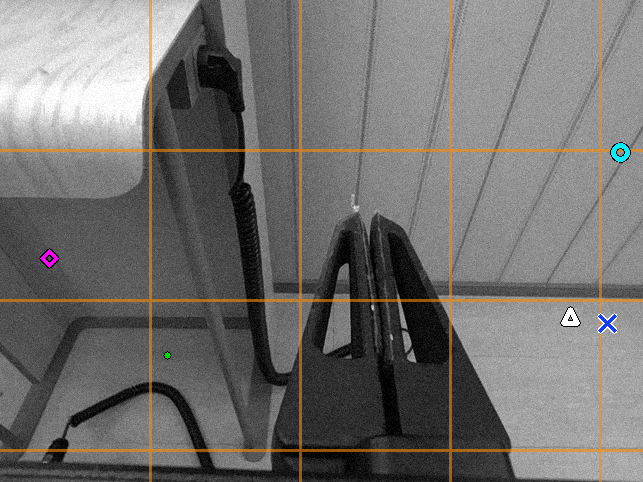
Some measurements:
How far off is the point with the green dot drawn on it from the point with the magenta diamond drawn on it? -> Around 324 mm.
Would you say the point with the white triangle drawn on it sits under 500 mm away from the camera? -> Nope.
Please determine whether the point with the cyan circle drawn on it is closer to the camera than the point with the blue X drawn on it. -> Yep.
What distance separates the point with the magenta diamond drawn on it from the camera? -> Around 883 mm.
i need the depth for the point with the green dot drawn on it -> Around 991 mm.
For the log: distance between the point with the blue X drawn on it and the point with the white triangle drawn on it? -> Around 92 mm.
